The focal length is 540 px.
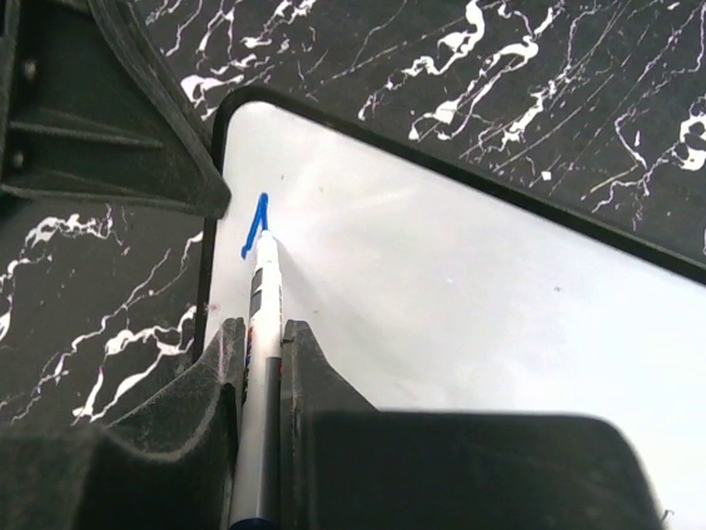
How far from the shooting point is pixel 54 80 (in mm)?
158

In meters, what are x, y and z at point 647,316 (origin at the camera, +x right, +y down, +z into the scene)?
(0.079, 0.014, 0.155)

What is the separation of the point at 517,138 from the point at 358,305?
23.6cm

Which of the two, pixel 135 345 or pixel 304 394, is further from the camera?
pixel 135 345

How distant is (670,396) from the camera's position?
164mm

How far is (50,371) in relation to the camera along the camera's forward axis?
1.095 ft

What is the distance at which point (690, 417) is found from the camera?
0.17 metres

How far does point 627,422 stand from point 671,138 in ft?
0.88

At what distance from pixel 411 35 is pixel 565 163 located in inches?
5.77

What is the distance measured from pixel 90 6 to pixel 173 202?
2.74 inches

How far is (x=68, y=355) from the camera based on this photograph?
1.105 feet

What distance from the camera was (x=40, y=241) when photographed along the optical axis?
36.5cm

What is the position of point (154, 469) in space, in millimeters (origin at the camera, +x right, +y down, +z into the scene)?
(-16, 16, 42)

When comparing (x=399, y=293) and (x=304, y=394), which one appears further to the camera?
(x=399, y=293)

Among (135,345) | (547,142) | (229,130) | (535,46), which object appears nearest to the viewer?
(229,130)

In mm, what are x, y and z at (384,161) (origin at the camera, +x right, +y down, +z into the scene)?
(9, -31, 164)

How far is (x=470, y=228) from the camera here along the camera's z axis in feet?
0.54

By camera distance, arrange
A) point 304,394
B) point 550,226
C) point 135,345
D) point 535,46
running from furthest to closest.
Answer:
point 535,46, point 135,345, point 550,226, point 304,394

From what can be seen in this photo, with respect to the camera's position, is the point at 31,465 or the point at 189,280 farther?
the point at 189,280

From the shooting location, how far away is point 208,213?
0.656 feet

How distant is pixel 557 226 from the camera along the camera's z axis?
0.499 ft

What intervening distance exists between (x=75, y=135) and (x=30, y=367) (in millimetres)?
237

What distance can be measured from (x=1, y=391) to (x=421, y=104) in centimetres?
34.4
